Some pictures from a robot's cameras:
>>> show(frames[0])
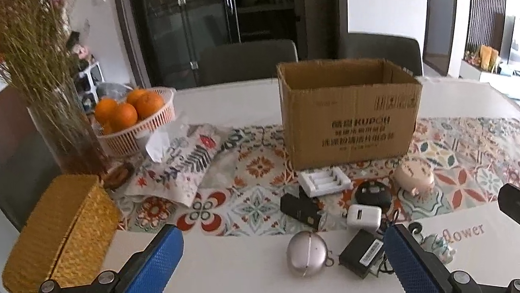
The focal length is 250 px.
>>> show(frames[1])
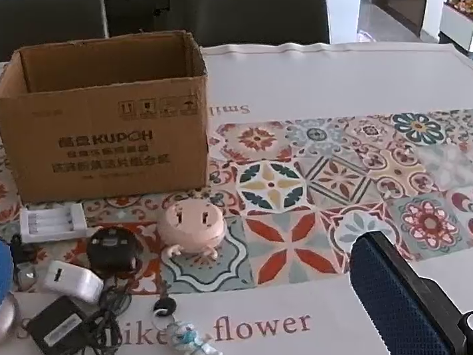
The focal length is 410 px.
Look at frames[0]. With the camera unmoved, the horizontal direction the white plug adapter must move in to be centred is left.
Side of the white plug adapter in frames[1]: left.
